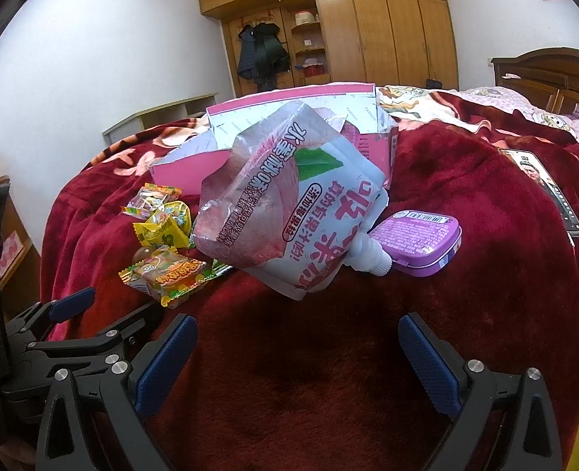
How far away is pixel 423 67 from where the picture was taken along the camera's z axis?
2.03 meters

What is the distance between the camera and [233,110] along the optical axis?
1.157ft

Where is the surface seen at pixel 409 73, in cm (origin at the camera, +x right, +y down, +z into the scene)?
(136.6, -190.8, 212.9)

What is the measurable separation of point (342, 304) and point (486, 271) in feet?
0.28

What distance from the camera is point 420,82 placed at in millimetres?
2151

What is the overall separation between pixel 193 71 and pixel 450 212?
2.98 meters

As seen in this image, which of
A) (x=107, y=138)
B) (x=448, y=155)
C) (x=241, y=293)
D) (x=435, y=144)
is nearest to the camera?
(x=241, y=293)

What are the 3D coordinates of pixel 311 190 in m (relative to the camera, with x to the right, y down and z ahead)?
(0.008, -0.016, 0.085)

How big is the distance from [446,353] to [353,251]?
60 millimetres

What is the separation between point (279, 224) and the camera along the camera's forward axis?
85mm

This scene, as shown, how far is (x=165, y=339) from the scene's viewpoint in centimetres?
7.9

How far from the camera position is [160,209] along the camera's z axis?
19.5 centimetres

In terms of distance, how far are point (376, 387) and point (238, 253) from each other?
0.08 metres

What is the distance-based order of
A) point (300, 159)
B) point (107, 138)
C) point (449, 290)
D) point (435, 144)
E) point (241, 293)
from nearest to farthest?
point (300, 159) < point (449, 290) < point (241, 293) < point (435, 144) < point (107, 138)

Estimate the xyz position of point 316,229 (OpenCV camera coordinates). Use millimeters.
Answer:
(10, -2, 90)

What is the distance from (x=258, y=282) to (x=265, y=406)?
72 mm

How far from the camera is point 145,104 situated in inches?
62.32

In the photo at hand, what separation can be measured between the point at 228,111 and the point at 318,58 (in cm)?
304.7

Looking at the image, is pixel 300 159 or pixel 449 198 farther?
pixel 449 198

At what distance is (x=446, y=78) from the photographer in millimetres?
2004

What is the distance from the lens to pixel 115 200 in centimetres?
29.5

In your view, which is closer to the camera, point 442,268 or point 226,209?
point 226,209

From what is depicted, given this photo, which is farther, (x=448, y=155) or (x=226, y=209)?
(x=448, y=155)
